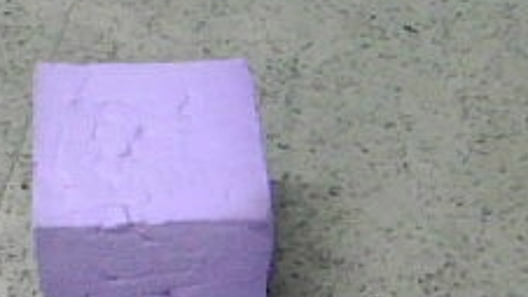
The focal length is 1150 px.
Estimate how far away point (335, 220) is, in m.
0.35
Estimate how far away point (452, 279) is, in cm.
33.8
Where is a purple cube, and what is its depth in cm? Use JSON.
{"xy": [150, 169], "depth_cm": 28.4}
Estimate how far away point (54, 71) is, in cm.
30.7
